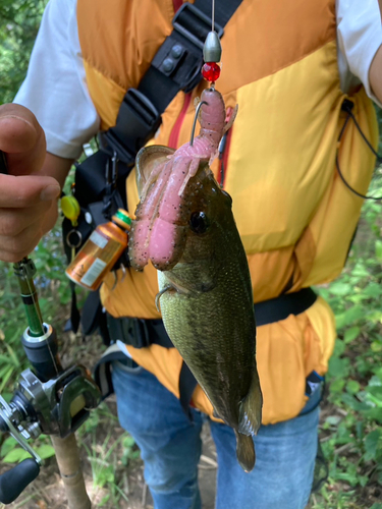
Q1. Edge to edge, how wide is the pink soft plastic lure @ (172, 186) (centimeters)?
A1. I'd put it at 3.3 cm.

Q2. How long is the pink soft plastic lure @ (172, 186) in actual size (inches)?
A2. It comes to about 4.3 in.

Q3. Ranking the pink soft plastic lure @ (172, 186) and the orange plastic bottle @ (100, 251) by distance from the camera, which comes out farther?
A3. the orange plastic bottle

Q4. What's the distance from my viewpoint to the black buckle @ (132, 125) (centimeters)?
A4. 47.3 cm or so.

